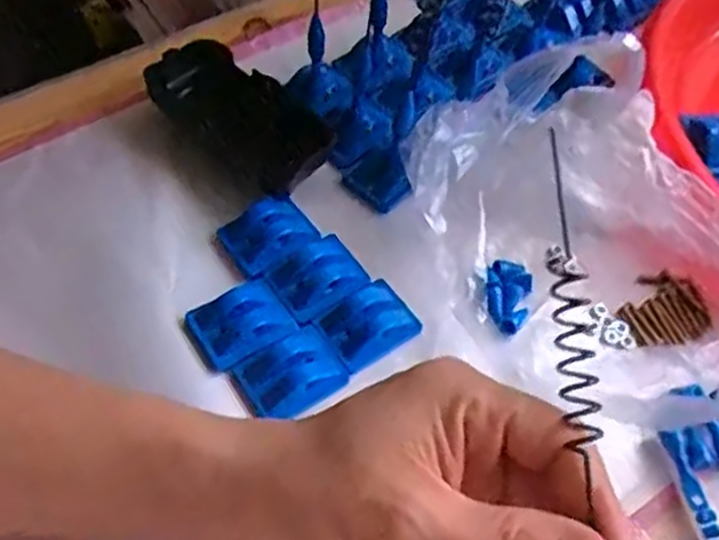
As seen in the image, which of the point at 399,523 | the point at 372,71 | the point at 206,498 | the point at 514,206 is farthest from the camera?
the point at 372,71

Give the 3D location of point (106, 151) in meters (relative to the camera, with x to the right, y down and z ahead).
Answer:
(-0.136, -0.064, 0.406)

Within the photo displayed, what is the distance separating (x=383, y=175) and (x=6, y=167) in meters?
0.20

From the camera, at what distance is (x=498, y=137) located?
38.1 centimetres

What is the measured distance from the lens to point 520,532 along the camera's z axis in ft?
0.74

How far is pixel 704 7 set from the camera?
1.580 ft

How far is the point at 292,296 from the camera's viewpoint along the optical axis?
36.0 centimetres

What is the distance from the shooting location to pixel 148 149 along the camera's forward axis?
1.356 ft

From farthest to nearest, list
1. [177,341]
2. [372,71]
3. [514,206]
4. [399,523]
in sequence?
[372,71], [514,206], [177,341], [399,523]

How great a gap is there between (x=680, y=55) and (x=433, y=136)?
193mm

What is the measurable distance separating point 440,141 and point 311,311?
0.11 metres

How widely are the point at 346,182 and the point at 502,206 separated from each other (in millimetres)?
84

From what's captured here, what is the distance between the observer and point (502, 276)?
0.39 metres

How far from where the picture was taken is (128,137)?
41.5cm

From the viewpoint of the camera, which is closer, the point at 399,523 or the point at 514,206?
the point at 399,523

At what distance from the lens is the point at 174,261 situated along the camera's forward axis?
0.38 metres

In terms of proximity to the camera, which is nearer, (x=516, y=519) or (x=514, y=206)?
(x=516, y=519)

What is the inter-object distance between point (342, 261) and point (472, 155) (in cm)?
8.2

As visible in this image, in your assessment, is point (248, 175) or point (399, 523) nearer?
point (399, 523)

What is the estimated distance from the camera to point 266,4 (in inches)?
19.74

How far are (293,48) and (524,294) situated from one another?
0.700 feet

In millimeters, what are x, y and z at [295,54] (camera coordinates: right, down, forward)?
(-40, -134, 477)

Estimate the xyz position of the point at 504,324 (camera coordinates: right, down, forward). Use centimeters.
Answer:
(7.1, 2.6, 37.8)
